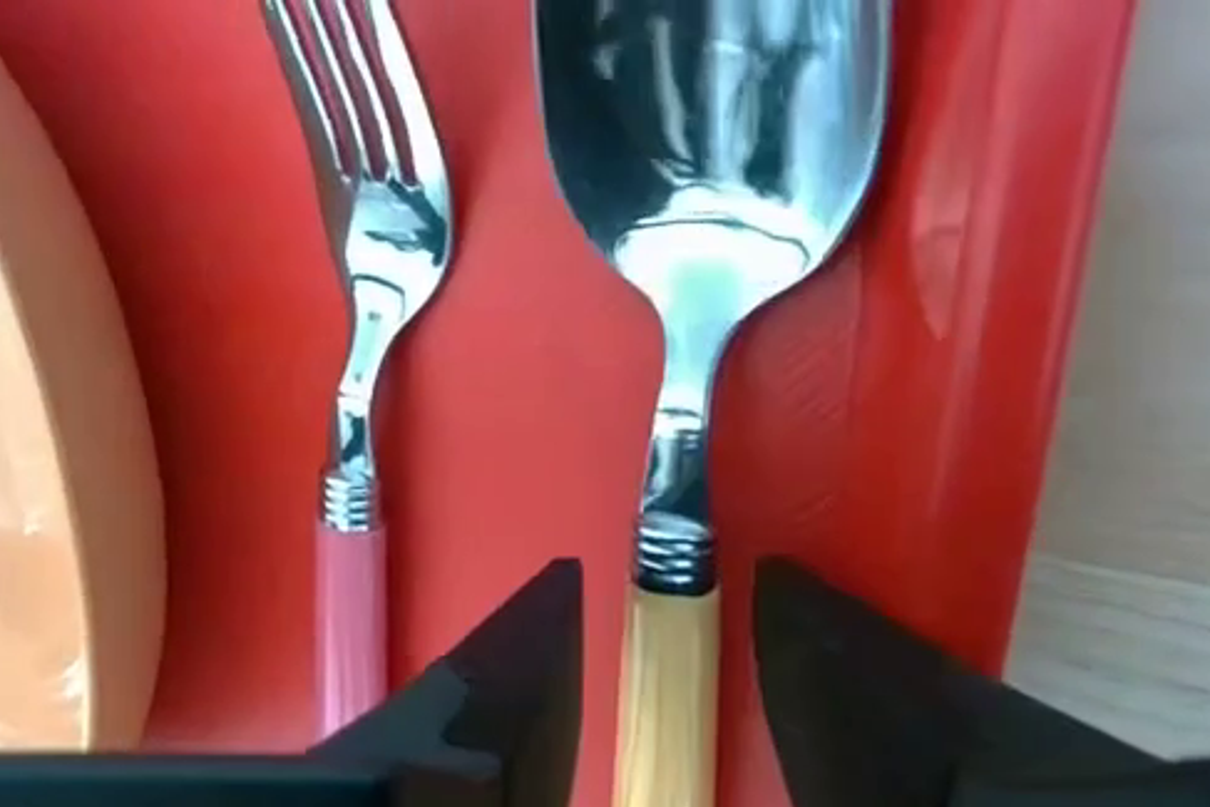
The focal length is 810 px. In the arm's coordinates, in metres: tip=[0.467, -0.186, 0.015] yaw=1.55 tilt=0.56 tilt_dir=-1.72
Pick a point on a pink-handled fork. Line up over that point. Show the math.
Pink-handled fork: pixel (366, 373)
Spot straight below the gripper: (663, 589)
Error right in the picture: about -0.056 m
Error up in the picture: about 0.024 m
Picture right, in the arm's axes = (cos(yaw), sin(yaw)) = (cos(1.55), sin(1.55)) = (0.021, 1.000)
Picture up, in the arm's axes = (-sin(yaw), cos(yaw)) = (-1.000, 0.021)
Move = error right * picture right + error up * picture up = -0.056 * (0.021, 1.000) + 0.024 * (-1.000, 0.021) = (-0.025, -0.055) m
New position = tip + move = (0.467, -0.186) + (-0.025, -0.055) = (0.442, -0.241) m
Length of the move = sqrt((-0.025)^2 + (-0.055)^2) = 0.060 m
Lined up to begin with (within 0.02 m)? 0.060 >= 0.02, so no
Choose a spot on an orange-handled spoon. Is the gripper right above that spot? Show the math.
Orange-handled spoon: pixel (682, 373)
Spot straight below the gripper: (663, 589)
Error right in the picture: about 0.001 m
Error up in the picture: about 0.029 m
Picture right, in the arm's axes = (cos(yaw), sin(yaw)) = (cos(1.55), sin(1.55)) = (0.021, 1.000)
Picture up, in the arm's axes = (-sin(yaw), cos(yaw)) = (-1.000, 0.021)
Move = error right * picture right + error up * picture up = 0.001 * (0.021, 1.000) + 0.029 * (-1.000, 0.021) = (-0.029, 0.002) m
New position = tip + move = (0.467, -0.186) + (-0.029, 0.002) = (0.438, -0.184) m
Length of the move = sqrt((-0.029)^2 + 0.002^2) = 0.029 m
Lined up (within 0.02 m)? 0.029 >= 0.02, so no
